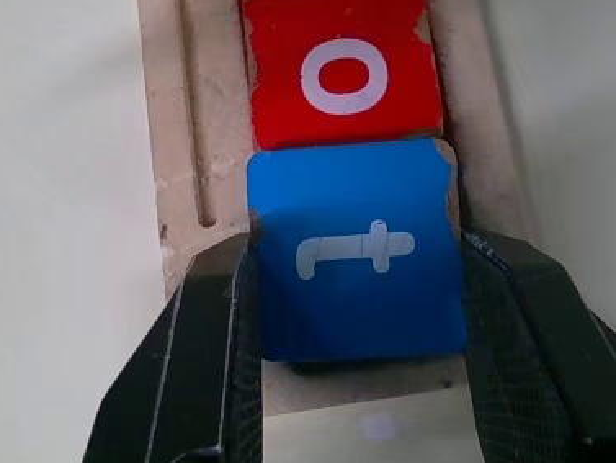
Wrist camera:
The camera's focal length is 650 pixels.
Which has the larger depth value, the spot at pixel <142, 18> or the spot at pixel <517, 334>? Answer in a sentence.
Out of the spot at pixel <142, 18> and the spot at pixel <517, 334>, the one further from the camera is the spot at pixel <142, 18>.
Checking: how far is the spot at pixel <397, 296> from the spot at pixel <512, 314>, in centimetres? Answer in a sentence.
A straight line from the spot at pixel <397, 296> to the spot at pixel <512, 314> would be 2.3 cm long.
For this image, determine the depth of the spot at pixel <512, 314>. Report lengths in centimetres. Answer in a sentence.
The scene depth at the spot at pixel <512, 314> is 7.3 cm.
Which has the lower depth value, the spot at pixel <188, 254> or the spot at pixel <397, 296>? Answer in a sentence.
Between the spot at pixel <188, 254> and the spot at pixel <397, 296>, the one that comes first in depth is the spot at pixel <397, 296>.
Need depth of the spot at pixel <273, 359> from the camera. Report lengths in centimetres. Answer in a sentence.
The z-distance from the camera to the spot at pixel <273, 359> is 9.5 cm.
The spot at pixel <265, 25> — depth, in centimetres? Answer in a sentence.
The depth of the spot at pixel <265, 25> is 11.0 cm.
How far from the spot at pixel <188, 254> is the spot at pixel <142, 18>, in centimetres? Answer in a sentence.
Taking depth into account, the spot at pixel <142, 18> and the spot at pixel <188, 254> are 5.1 cm apart.
